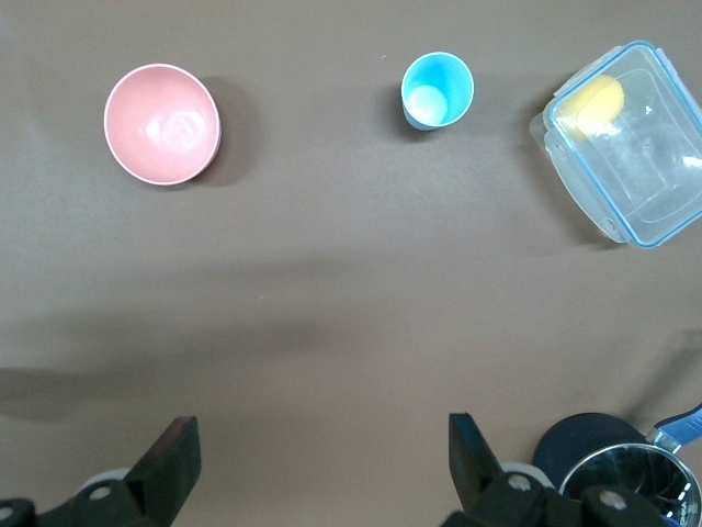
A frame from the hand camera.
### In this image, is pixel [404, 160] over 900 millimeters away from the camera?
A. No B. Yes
A. No

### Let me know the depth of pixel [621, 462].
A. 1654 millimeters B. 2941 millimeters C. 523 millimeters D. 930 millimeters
C. 523 millimeters

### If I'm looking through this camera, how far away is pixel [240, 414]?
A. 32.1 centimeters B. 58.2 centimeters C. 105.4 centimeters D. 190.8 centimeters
B. 58.2 centimeters

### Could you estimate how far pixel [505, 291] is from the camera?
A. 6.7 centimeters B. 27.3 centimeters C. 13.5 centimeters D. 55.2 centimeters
D. 55.2 centimeters

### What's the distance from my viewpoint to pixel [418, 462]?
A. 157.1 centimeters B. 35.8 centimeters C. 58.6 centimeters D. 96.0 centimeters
C. 58.6 centimeters

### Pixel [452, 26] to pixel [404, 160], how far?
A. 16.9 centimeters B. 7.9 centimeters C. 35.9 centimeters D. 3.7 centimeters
A. 16.9 centimeters

